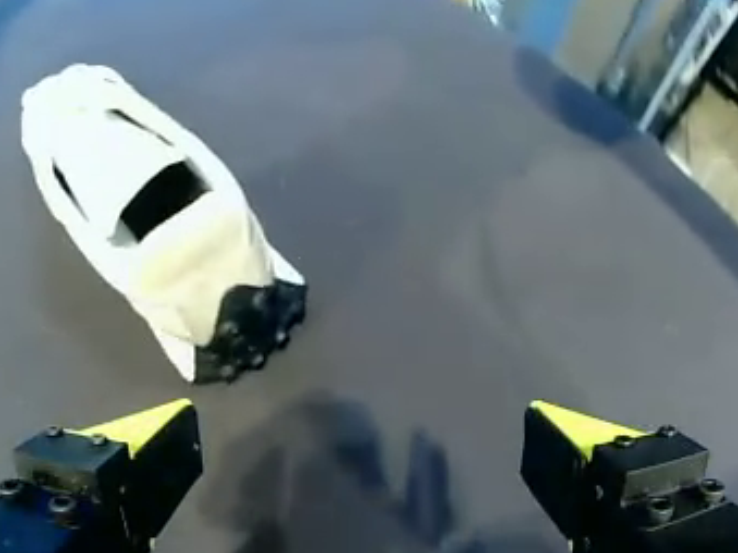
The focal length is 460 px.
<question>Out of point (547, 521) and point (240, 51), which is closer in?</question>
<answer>Point (547, 521)</answer>
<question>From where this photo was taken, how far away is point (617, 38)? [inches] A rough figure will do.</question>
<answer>About 24 inches</answer>
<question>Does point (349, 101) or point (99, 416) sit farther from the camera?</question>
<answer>Point (349, 101)</answer>
